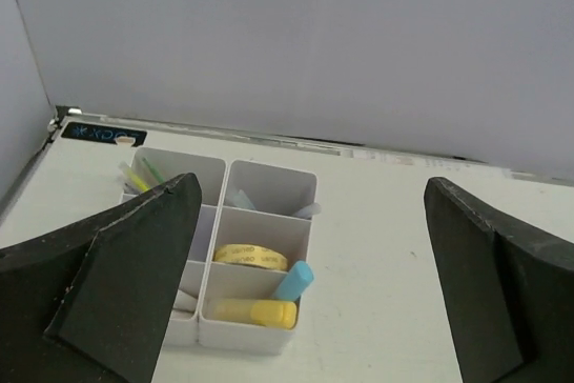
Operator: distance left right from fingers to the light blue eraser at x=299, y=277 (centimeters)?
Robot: Left: 1.9 cm
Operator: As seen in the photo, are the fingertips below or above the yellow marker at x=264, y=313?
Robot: Above
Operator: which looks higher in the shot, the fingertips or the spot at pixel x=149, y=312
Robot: The fingertips
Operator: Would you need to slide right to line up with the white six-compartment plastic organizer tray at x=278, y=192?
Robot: Nope
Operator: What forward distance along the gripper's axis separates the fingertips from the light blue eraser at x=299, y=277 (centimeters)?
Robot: 6.0 cm
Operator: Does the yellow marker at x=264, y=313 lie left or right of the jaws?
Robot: Left
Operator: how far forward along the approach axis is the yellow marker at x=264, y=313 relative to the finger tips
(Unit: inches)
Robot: 1.4 in
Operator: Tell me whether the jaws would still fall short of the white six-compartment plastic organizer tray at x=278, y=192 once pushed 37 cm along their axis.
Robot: Nope
